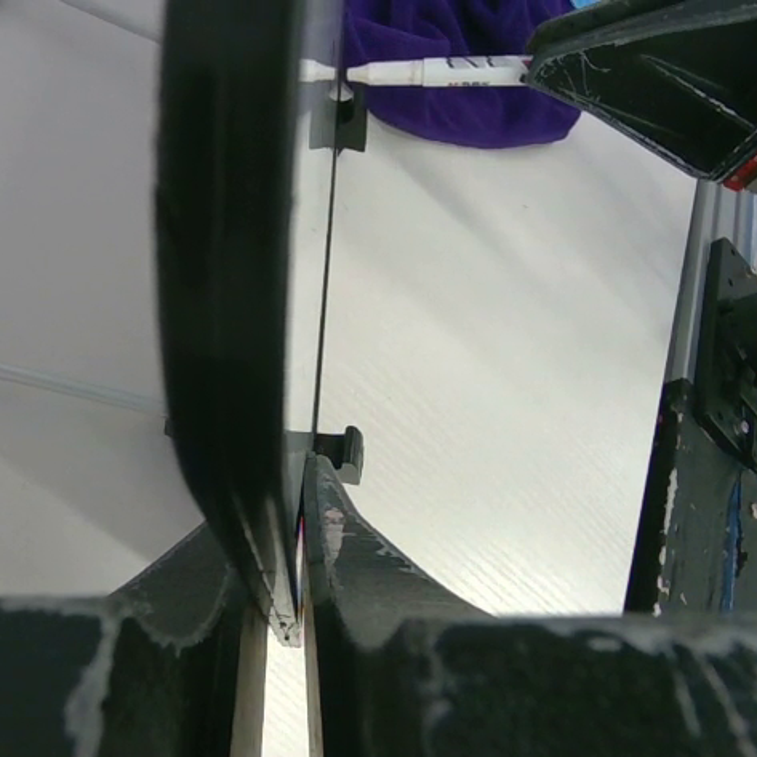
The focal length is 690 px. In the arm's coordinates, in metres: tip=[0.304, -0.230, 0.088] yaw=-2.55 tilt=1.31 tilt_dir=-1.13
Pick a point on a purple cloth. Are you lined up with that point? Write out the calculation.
Purple cloth: at (492, 119)
Where the gripper would land if it went straight down: (146, 535)
Error right in the image ~ 0.187 m
Error up in the image ~ 0.255 m
Image right, in the arm's axes = (cos(yaw), sin(yaw)) = (cos(-2.55), sin(-2.55)) = (-0.830, -0.558)
Image up, in the arm's axes = (-sin(yaw), cos(yaw)) = (0.558, -0.830)
Move = error right * image right + error up * image up = 0.187 * (-0.830, -0.558) + 0.255 * (0.558, -0.830) = (-0.013, -0.316) m
Target = tip + move = (0.304, -0.230) + (-0.013, -0.316) = (0.291, -0.546) m
Length of the move = sqrt((-0.013)**2 + (-0.316)**2) = 0.316 m
Lined up (within 0.02 m)? 0.316 >= 0.02, so no
